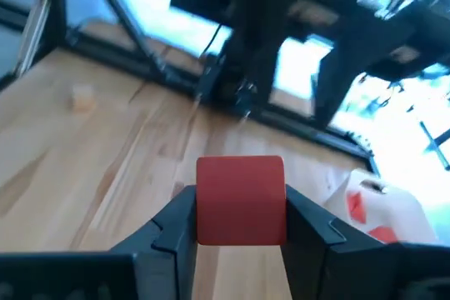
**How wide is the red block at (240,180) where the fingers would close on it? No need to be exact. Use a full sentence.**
From the image, the width of the red block at (240,180) is estimated at 3 centimetres.

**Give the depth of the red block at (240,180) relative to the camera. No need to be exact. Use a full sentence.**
The picture puts the red block at (240,180) at a depth of 9 centimetres.

